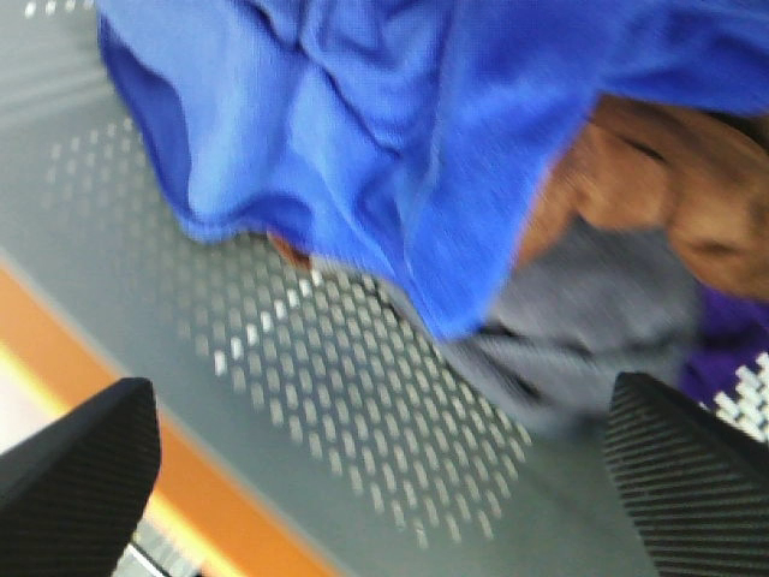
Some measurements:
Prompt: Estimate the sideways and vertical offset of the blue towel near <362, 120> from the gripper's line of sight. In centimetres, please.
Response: left 0.6 cm / up 4.2 cm

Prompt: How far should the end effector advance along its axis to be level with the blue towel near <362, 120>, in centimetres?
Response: 13.8 cm

